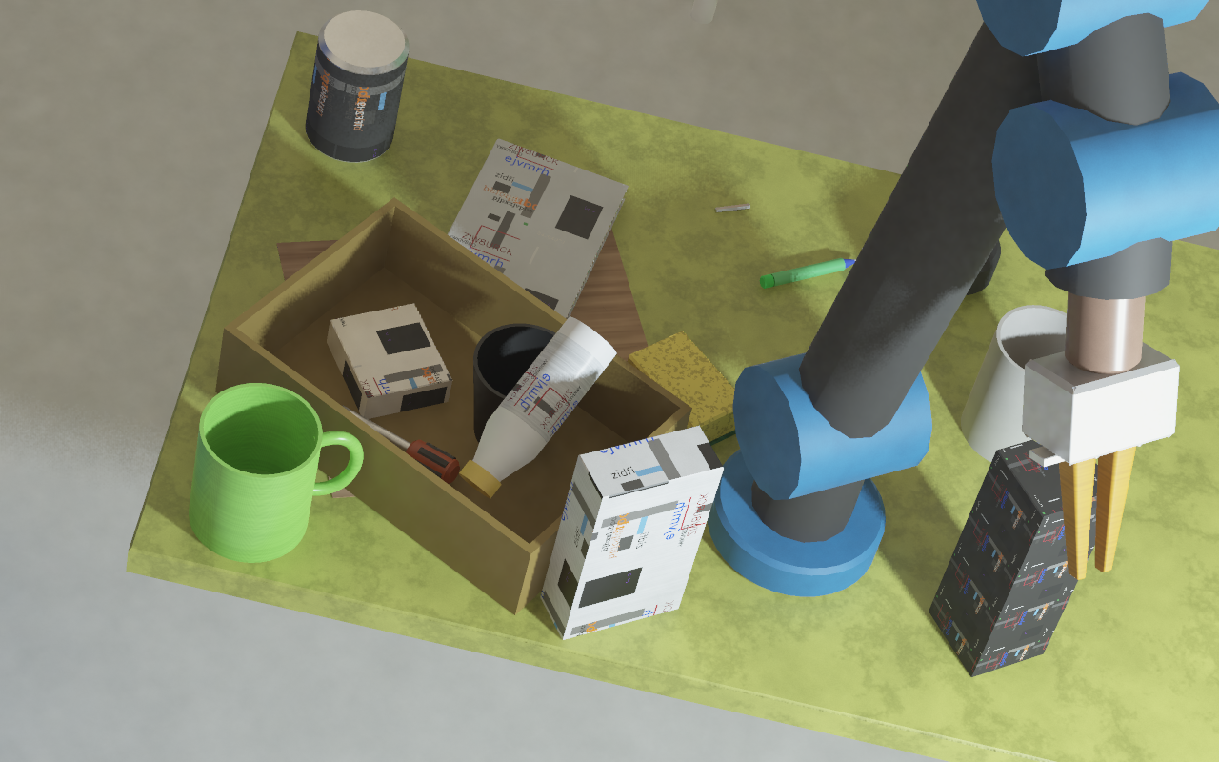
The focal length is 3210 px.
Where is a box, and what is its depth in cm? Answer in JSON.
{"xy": [389, 361], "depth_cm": 248.8}
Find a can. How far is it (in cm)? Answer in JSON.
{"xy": [356, 86], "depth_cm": 259.3}
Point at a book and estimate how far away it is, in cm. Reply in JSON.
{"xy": [538, 222], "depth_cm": 263.3}
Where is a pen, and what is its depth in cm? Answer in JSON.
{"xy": [805, 272], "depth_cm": 266.2}
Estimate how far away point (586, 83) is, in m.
3.885
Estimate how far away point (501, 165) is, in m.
2.669
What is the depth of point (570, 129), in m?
2.737
